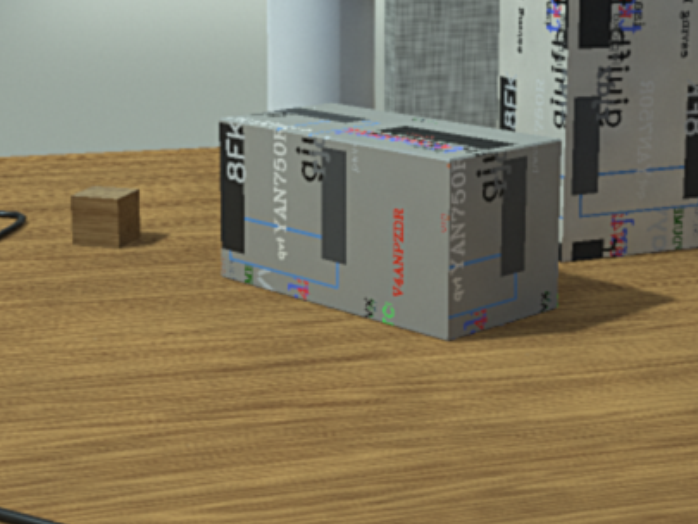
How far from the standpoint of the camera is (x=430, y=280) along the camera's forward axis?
59.2 centimetres

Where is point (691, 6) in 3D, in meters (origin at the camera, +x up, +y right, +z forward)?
(0.114, 0.153, 0.702)

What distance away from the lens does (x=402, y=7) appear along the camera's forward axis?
168.5 centimetres

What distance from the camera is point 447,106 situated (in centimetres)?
172.4

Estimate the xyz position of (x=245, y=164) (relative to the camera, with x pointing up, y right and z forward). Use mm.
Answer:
(40, -43, 658)

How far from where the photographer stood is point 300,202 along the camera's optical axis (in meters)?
0.64

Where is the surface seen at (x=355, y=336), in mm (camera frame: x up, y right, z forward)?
(-28, 3, 598)

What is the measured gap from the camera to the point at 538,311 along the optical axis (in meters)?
0.63

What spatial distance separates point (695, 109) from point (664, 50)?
1.29 inches

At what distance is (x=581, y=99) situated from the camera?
2.266ft

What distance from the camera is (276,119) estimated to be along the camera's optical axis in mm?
661

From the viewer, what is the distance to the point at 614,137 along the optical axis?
702 mm

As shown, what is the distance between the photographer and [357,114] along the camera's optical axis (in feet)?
2.21
